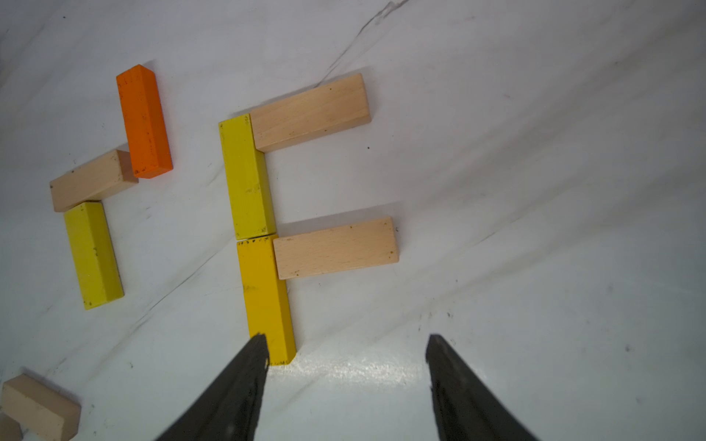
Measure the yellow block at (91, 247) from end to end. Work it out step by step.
Real size ≈ 8.7 cm
Edge pixels: (81, 203), (104, 303)
Size in pixels = √((104 − 81)² + (303 − 203)²) = 103 px
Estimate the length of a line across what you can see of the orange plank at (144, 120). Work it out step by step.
Real size ≈ 3.2 cm
Edge pixels: (125, 124), (163, 118)
Size in pixels = √((163 − 125)² + (124 − 118)²) = 38 px
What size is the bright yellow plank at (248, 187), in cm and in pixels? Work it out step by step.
Real size ≈ 8.7 cm
Edge pixels: (237, 117), (256, 236)
Size in pixels = √((256 − 237)² + (236 − 117)²) = 121 px
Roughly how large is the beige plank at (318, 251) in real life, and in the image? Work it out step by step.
Real size ≈ 8.7 cm
Edge pixels: (276, 258), (395, 239)
Size in pixels = √((395 − 276)² + (258 − 239)²) = 121 px
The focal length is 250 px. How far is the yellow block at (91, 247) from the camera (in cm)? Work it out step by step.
Distance from the camera = focal length × real size / size in pixels = 250 × 8.7 / 103 = 21.1 cm
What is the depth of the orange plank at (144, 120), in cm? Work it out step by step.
Distance from the camera = focal length × real size / size in pixels = 250 × 3.2 / 38 = 21.1 cm
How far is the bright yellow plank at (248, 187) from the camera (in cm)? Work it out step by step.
Distance from the camera = focal length × real size / size in pixels = 250 × 8.7 / 121 = 18.0 cm
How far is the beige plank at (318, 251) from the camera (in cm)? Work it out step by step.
Distance from the camera = focal length × real size / size in pixels = 250 × 8.7 / 121 = 18.0 cm
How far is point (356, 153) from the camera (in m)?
0.183
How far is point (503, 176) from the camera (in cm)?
16.2
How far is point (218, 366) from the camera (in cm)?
20.8
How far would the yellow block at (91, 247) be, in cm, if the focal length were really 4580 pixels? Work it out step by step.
Distance from the camera = focal length × real size / size in pixels = 4580 × 8.7 / 103 = 386.9 cm
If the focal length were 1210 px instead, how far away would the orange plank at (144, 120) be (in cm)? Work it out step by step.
Distance from the camera = focal length × real size / size in pixels = 1210 × 3.2 / 38 = 101.9 cm
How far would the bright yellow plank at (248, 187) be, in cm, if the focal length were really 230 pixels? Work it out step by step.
Distance from the camera = focal length × real size / size in pixels = 230 × 8.7 / 121 = 16.5 cm
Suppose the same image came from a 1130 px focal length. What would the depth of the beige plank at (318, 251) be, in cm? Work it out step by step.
Distance from the camera = focal length × real size / size in pixels = 1130 × 8.7 / 121 = 81.2 cm
